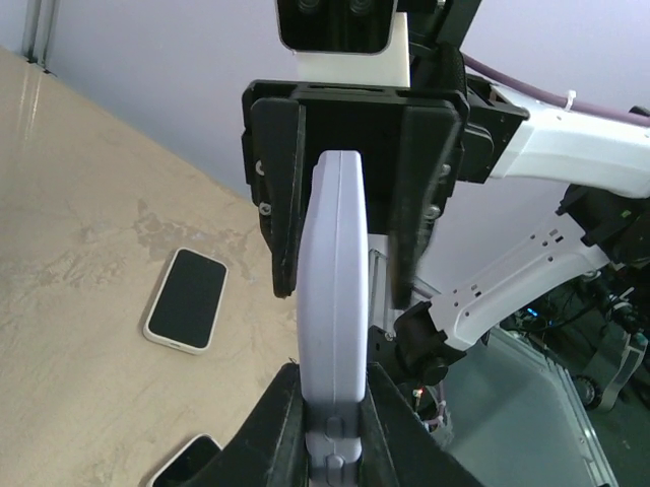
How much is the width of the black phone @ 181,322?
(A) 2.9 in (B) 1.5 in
(A) 2.9 in
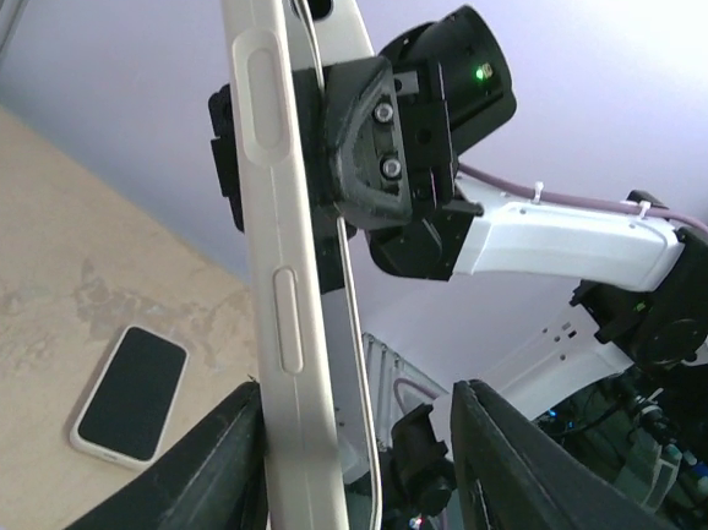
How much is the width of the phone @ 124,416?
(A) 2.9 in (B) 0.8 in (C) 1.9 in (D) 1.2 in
(A) 2.9 in
